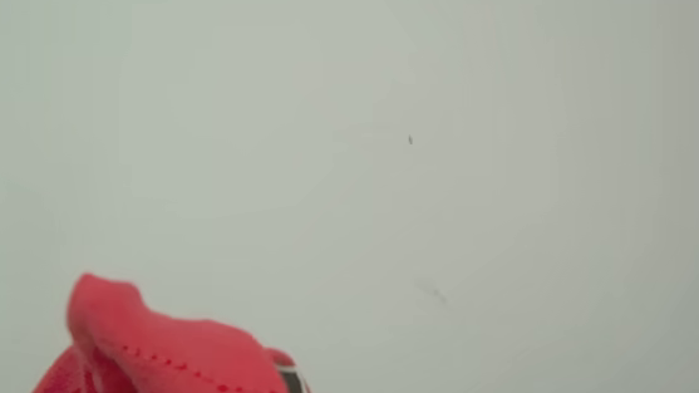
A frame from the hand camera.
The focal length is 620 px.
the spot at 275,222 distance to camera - 685 millimetres
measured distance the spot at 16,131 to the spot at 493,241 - 539 millimetres
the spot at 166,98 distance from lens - 671 millimetres
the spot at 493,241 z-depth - 684 millimetres
